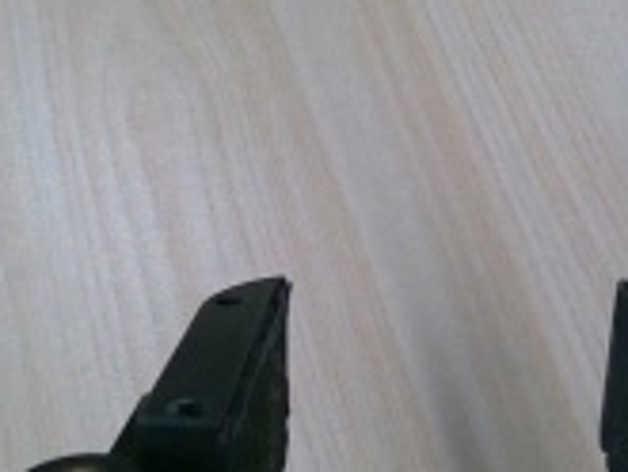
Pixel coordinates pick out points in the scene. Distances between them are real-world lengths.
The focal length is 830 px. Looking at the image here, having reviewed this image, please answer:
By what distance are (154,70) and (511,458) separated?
0.386ft

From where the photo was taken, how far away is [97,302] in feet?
0.60

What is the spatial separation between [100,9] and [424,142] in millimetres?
86

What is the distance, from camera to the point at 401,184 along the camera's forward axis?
0.18m

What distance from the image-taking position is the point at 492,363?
0.530 ft

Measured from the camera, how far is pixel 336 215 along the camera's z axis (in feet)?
0.58

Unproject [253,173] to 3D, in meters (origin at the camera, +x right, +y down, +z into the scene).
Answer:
(-0.013, -0.014, 0.184)

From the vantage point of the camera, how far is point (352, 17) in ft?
0.62

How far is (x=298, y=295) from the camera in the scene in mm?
174

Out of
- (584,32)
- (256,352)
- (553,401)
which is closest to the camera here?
(256,352)

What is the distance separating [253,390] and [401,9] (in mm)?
128

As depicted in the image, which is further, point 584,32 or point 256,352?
point 584,32

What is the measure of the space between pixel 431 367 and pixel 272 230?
0.148 ft

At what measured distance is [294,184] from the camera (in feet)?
0.59

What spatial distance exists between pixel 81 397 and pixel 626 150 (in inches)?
4.92

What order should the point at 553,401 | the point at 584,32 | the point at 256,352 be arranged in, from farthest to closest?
1. the point at 584,32
2. the point at 553,401
3. the point at 256,352

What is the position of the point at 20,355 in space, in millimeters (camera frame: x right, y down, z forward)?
(-63, 26, 182)

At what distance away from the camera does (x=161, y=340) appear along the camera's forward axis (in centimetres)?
17.7

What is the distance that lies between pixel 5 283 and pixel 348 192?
7.9cm

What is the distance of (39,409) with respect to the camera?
0.582 ft

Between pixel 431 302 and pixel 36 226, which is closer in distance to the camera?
pixel 431 302

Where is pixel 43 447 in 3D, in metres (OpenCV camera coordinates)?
(-0.056, 0.044, 0.175)

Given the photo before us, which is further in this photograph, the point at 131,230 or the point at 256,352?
the point at 131,230
